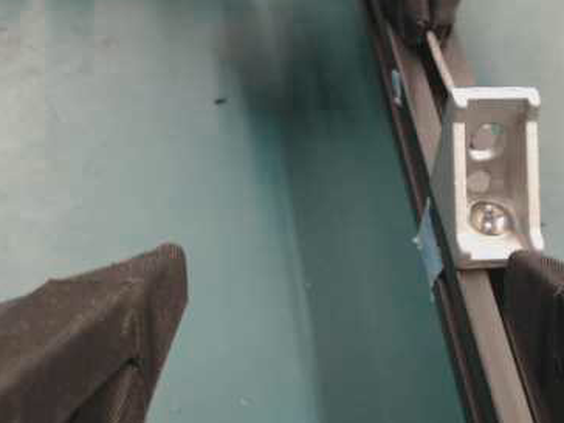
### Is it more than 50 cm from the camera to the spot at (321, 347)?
Nope

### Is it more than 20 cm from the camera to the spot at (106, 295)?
Nope

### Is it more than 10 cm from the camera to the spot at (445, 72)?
Yep

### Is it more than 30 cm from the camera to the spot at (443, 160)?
Nope

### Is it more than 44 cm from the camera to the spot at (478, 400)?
Nope

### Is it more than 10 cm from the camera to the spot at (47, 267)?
Yep

